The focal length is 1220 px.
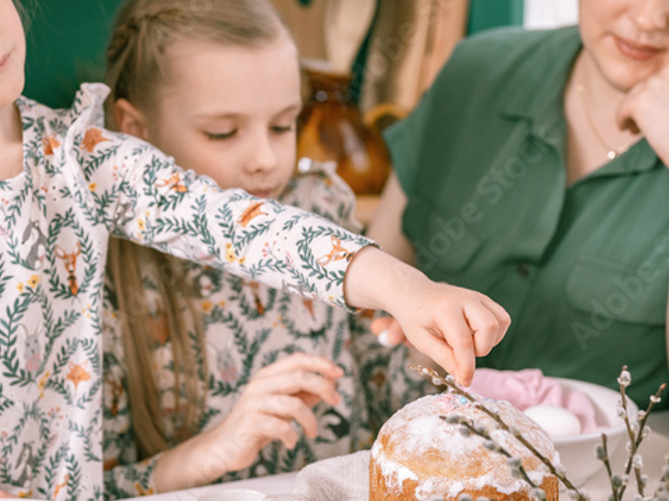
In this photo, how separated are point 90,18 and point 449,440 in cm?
168

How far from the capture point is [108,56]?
1.70 meters

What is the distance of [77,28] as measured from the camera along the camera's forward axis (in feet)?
7.99

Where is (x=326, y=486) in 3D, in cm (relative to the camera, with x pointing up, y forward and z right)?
(-22, 114, -1)

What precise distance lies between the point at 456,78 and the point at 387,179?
0.40 metres

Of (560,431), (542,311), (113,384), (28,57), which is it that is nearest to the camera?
(560,431)

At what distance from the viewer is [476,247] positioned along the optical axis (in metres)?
1.84

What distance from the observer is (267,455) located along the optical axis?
1.61m

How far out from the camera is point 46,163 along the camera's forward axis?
4.46 ft

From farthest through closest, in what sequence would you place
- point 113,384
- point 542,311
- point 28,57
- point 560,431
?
point 28,57
point 542,311
point 113,384
point 560,431

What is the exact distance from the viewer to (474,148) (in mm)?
1910

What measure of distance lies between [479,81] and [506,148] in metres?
0.15

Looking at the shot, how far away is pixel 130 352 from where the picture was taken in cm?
151

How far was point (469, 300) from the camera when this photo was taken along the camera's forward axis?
108 cm

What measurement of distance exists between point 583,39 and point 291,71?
462 millimetres

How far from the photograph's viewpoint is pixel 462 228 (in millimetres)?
1875

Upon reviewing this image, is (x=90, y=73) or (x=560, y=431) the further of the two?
(x=90, y=73)

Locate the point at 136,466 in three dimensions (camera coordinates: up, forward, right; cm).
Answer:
(-26, 148, -24)

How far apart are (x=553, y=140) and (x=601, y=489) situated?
2.37 feet

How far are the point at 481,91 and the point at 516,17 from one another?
0.54 m

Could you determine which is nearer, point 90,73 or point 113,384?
point 113,384

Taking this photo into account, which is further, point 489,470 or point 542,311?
point 542,311

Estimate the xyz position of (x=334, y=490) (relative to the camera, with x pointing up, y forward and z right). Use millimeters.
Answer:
(-225, 1141, 0)
